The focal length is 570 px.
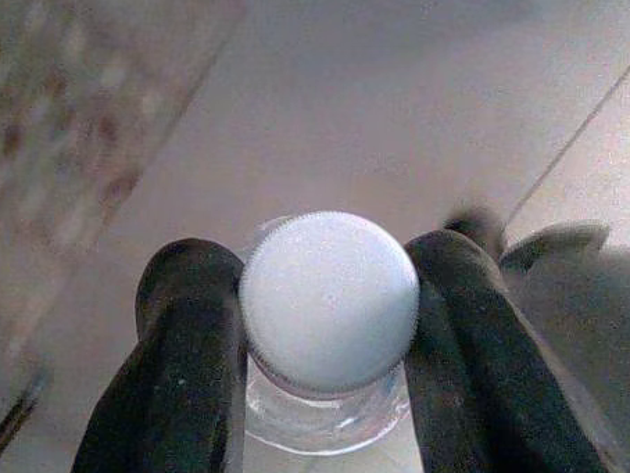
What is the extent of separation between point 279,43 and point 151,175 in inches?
7.85

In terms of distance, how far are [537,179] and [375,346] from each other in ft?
1.874

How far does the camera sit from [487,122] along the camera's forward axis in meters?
0.596

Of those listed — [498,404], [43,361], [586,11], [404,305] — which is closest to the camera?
[498,404]

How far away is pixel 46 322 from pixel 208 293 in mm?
663

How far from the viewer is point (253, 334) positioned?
0.081 m

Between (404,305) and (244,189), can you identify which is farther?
(244,189)

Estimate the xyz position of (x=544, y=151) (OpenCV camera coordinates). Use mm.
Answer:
(239, -88, 601)

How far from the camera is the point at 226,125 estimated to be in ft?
1.986

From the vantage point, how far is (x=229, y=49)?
59.1 cm

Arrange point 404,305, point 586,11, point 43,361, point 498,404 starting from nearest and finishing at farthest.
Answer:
point 498,404, point 404,305, point 586,11, point 43,361

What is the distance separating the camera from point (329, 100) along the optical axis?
0.596 meters

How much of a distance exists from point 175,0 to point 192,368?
0.598 metres

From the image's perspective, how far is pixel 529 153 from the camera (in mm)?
601

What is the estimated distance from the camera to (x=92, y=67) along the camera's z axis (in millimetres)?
600

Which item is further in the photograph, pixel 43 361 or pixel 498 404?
pixel 43 361

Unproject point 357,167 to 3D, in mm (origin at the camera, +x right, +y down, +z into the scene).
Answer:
(45, -74, 605)

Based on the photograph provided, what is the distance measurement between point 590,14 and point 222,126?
0.392 metres

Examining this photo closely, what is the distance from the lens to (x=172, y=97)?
0.602 m

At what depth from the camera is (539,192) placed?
0.606 metres

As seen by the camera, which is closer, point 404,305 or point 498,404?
point 498,404

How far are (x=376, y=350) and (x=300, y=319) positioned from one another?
12mm

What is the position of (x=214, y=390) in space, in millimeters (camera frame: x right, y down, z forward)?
(-11, 17, 62)
